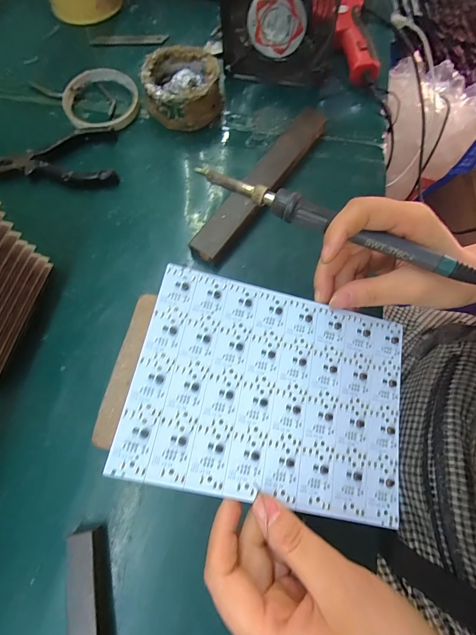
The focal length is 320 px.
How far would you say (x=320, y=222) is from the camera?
0.206 m

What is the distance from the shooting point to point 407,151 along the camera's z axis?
62.9 cm

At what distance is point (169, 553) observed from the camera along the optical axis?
0.228 metres

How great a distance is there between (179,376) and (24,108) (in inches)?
15.81

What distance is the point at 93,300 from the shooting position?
29.5 centimetres

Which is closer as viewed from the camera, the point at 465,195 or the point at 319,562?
the point at 319,562

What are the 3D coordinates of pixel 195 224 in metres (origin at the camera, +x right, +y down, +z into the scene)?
(-0.043, -0.095, 0.323)

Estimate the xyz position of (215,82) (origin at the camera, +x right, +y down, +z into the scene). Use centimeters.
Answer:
(-2.4, -25.2, 34.0)

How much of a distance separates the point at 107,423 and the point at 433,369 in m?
0.318

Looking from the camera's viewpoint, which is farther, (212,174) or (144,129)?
(144,129)

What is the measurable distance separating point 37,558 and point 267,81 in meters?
0.514

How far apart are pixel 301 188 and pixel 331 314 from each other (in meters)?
0.187

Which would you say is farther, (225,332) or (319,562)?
(225,332)

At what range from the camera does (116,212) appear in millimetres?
324

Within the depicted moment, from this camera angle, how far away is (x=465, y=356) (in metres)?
0.313

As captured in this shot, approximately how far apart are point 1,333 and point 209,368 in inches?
7.81

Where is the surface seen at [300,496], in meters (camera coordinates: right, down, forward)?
(0.036, 0.102, 0.180)

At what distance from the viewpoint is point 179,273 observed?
0.207 m

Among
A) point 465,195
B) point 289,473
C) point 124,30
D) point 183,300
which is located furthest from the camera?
point 465,195

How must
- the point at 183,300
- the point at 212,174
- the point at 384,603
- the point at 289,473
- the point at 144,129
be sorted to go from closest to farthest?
the point at 384,603
the point at 289,473
the point at 183,300
the point at 212,174
the point at 144,129

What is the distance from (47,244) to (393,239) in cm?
30.7

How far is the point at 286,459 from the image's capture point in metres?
0.186

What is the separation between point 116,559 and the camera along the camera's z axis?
0.227 metres
